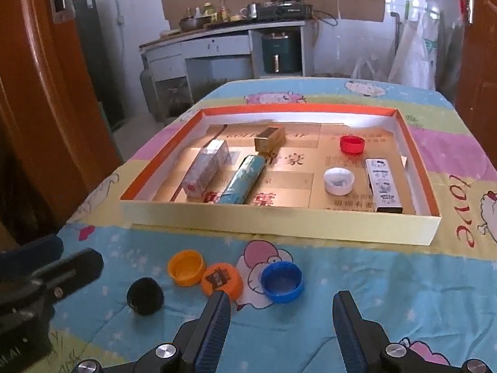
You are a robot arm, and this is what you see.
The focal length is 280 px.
Give the horizontal direction the black cap @ [145, 296] has to move in to be centred in the image.
Answer:
Right
In terms of the image's left and right, which way does the shallow cardboard tray @ [279, 227] go to reach the open orange cap @ [186, 267]?
Answer:
Left
As the image shows it, is the black cap @ [145, 296] left or right of the white cap @ [338, 179]?
Answer:
Left
